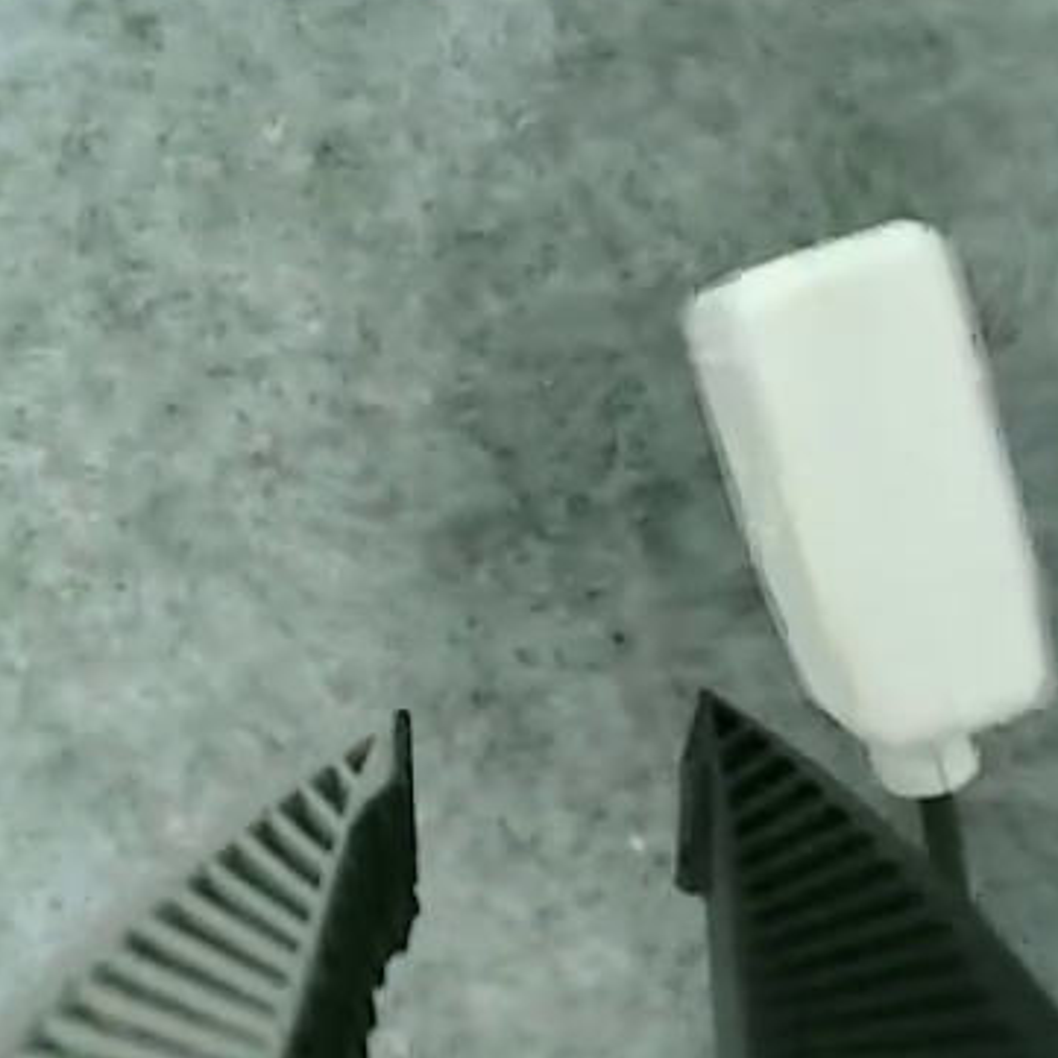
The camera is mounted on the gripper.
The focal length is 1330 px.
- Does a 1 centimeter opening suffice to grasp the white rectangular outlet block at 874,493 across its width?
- no
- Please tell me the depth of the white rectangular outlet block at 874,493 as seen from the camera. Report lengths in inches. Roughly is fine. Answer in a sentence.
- The camera sees the white rectangular outlet block at 874,493 at a depth of 5 inches.
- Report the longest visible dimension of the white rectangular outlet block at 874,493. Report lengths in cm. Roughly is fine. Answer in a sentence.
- The overall length of the white rectangular outlet block at 874,493 works out to 5 centimeters.
